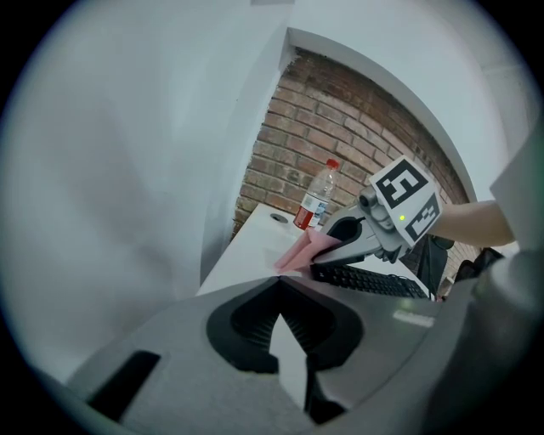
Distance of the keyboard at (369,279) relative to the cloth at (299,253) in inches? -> 7.5 inches.
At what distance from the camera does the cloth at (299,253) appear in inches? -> 7.0 inches.
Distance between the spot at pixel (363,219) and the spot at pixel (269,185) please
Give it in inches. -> 15.5 inches.
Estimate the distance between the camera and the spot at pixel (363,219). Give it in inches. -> 6.8 inches.
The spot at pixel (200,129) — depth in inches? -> 9.6 inches.
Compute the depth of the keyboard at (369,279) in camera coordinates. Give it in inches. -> 8.7 inches.
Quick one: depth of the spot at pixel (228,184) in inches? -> 16.8 inches.
